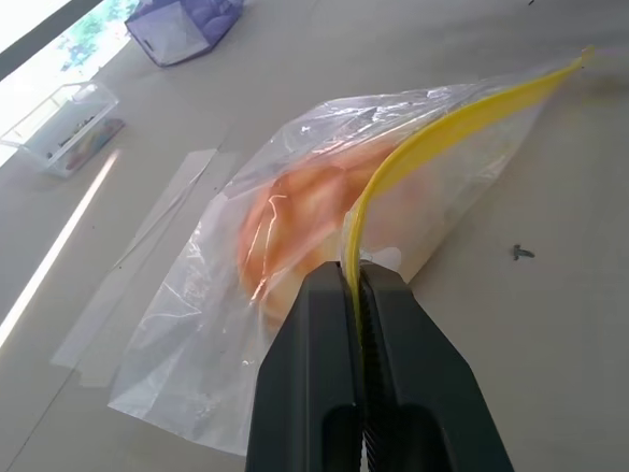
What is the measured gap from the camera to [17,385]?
0.24 m

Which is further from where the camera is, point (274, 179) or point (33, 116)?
point (33, 116)

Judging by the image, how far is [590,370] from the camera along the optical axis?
12.4 cm

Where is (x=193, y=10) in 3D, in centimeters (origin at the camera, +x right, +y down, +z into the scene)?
(-12.7, -23.6, 44.0)

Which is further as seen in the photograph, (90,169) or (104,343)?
(90,169)

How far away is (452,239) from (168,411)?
0.14 m

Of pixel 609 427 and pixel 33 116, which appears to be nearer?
pixel 609 427

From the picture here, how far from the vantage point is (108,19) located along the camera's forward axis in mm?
812

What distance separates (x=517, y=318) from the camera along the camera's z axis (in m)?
0.14

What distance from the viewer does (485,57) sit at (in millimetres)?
245

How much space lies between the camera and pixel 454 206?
179mm

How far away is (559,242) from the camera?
154 millimetres

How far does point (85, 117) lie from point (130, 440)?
39.4 cm

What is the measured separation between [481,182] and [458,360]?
0.13 m

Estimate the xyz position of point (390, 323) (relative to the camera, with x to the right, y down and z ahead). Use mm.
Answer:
(13, 15, 71)

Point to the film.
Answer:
[297, 223]

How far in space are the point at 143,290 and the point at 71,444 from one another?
0.277ft

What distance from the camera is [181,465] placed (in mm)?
158
